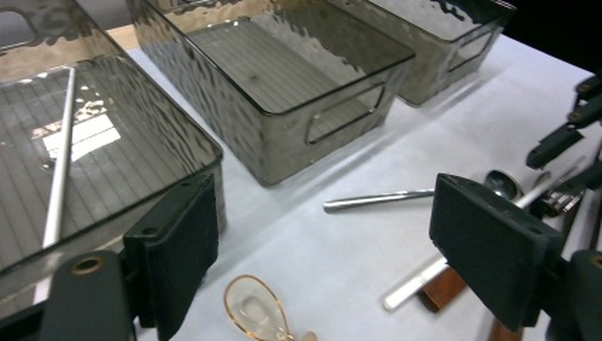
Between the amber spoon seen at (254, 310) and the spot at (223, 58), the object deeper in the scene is the spot at (223, 58).
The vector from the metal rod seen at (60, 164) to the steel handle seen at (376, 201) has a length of 0.24 meters.
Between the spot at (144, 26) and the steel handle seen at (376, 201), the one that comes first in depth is the steel handle seen at (376, 201).
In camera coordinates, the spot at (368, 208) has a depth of 0.24 meters.
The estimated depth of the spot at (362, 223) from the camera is 0.23 meters.
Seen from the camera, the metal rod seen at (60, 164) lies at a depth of 0.23 meters.
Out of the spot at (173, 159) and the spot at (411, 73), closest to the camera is the spot at (173, 159).
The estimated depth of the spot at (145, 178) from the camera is 0.24 meters.
